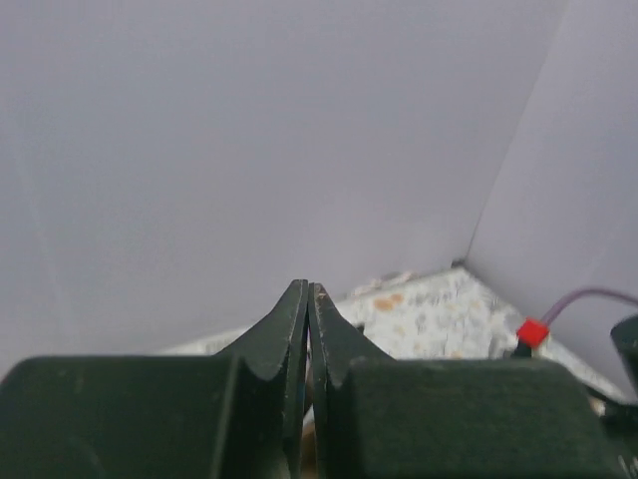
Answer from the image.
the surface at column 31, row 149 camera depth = 42 cm.
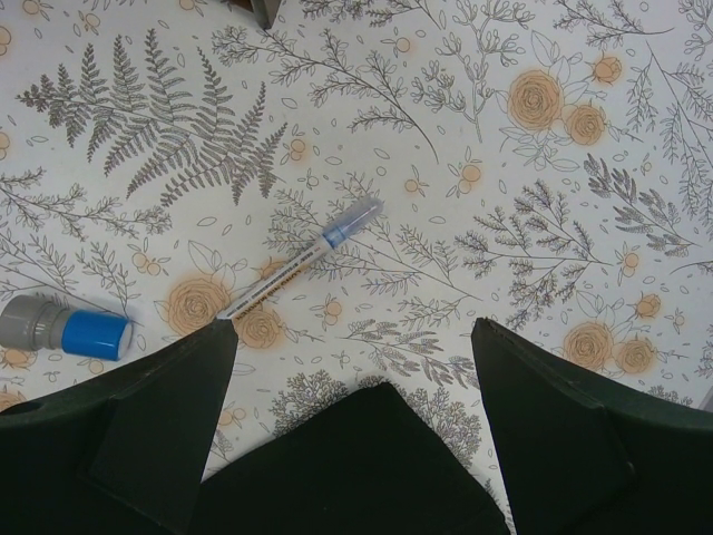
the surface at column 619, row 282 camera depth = 32 cm.
